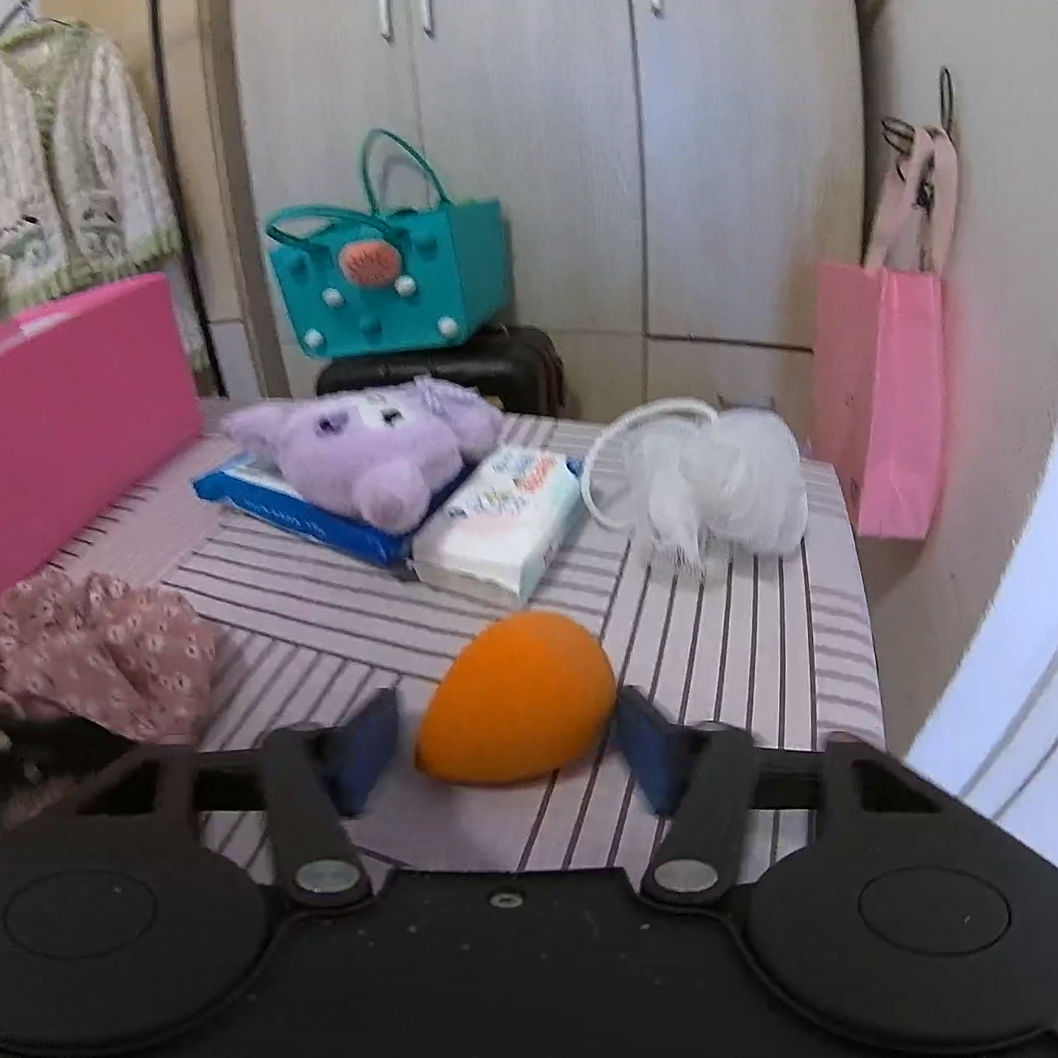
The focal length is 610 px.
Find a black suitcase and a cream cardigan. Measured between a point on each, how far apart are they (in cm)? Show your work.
Black suitcase: pixel (513, 365), depth ≈ 81.5 cm
Cream cardigan: pixel (52, 200), depth ≈ 76.2 cm
Difference across the image ≈ 98.2 cm
Depth difference = 81.5 - 76.2 = 5.3 cm
Straight-line distance = sqrt(difference across the image^2 + depth difference^2) = sqrt(98.2^2 + 5.3^2) = 98.3 cm
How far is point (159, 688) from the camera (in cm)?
15.9
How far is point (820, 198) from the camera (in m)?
0.70
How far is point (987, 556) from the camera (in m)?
0.36
